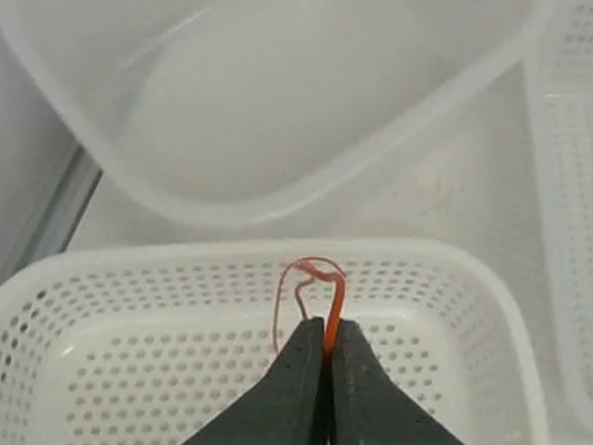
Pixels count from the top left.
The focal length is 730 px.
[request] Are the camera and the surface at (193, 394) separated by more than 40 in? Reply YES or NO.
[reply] NO
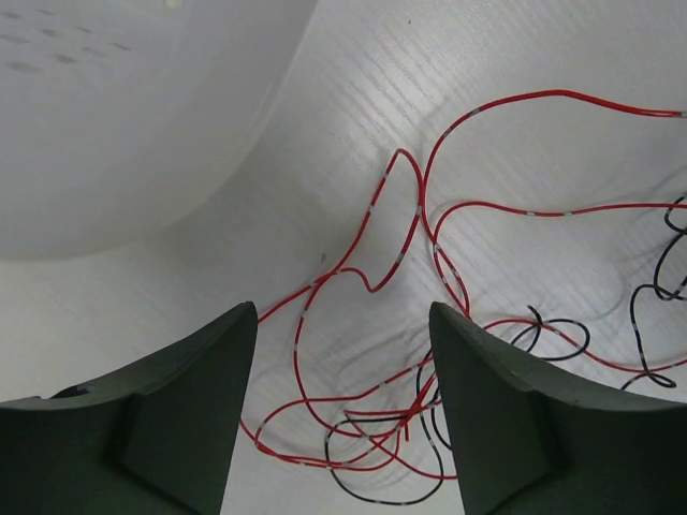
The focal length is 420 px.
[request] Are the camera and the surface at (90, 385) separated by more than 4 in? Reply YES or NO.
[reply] NO
